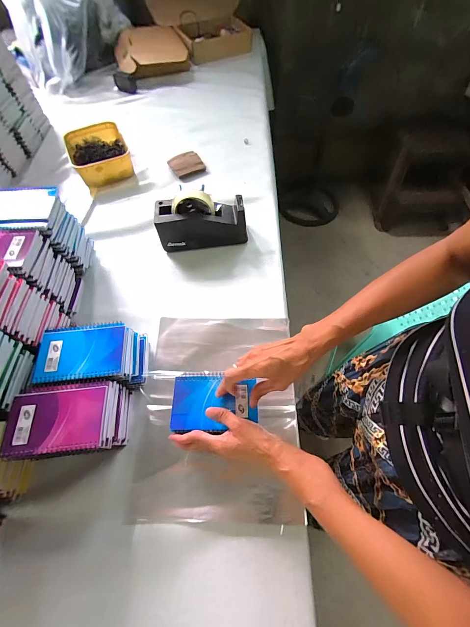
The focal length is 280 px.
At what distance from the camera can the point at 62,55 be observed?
1.05 metres

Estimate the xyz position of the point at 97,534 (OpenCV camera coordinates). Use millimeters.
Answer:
(-194, 312, 392)

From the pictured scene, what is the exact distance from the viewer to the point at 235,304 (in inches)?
24.71

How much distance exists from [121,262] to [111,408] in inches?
15.24

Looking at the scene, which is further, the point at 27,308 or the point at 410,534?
the point at 27,308

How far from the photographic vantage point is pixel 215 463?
0.44 meters

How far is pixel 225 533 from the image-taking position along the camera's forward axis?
39.2 centimetres

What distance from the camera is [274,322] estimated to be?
1.778ft

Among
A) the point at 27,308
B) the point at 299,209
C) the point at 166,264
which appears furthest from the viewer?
the point at 299,209

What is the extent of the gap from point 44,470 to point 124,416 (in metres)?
0.14

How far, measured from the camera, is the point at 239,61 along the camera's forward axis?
1207 mm

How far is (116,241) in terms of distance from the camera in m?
0.70

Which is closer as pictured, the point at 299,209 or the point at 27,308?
the point at 27,308

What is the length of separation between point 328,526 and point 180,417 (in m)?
0.23

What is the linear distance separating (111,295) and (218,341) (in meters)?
0.28

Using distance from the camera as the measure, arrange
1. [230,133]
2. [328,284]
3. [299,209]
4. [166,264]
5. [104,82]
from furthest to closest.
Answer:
[299,209] → [328,284] → [104,82] → [230,133] → [166,264]

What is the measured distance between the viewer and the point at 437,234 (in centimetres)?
189.8

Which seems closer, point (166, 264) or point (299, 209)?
point (166, 264)

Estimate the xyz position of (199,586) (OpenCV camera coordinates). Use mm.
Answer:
(-48, 365, 370)

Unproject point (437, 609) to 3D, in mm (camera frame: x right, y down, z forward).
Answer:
(166, 242, 227)

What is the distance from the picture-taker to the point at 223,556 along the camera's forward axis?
0.38 metres

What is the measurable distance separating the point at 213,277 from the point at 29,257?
0.34 m

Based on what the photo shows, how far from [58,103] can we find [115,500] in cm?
145.5
